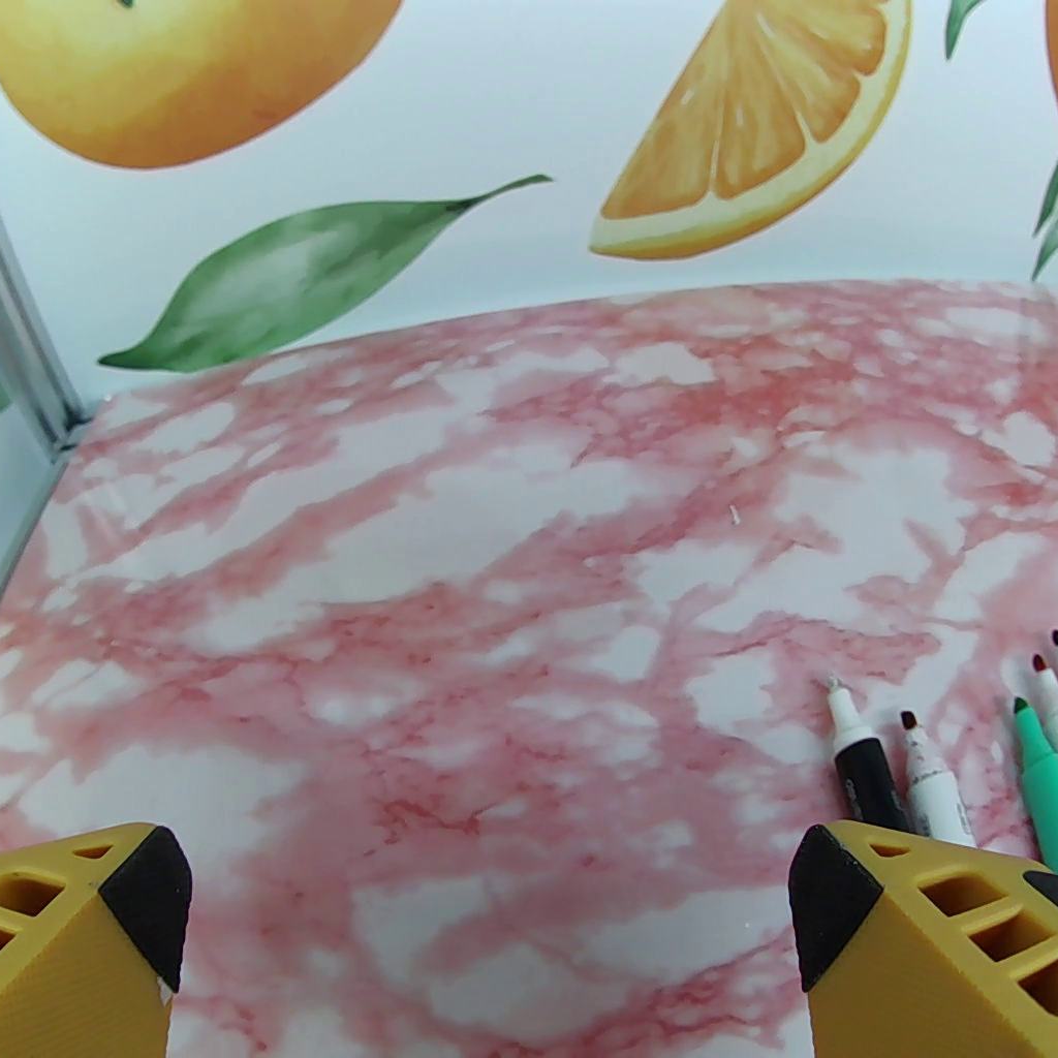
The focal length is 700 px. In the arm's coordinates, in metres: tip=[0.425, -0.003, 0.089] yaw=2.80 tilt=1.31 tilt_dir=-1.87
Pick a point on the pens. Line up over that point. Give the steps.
Pens: pixel (1052, 766)
Spot straight below the gripper: (511, 964)
Offset right in the picture ≈ 0.162 m
Offset up in the picture ≈ 0.013 m
Picture right, in the arm's axes = (cos(yaw), sin(yaw)) = (cos(2.80), sin(2.80)) = (-0.942, 0.335)
Picture up, in the arm's axes = (-sin(yaw), cos(yaw)) = (-0.335, -0.942)
Move = offset right × picture right + offset up × picture up = 0.162 × (-0.942, 0.335) + 0.013 × (-0.335, -0.942) = (-0.157, 0.042) m
Goal = tip + move = (0.425, -0.003) + (-0.157, 0.042) = (0.268, 0.039) m
Distance to move = √((-0.157)² + 0.042²) = 0.163 m
Already lined up (within 0.02 m)? 0.163 ≥ 0.02, so no
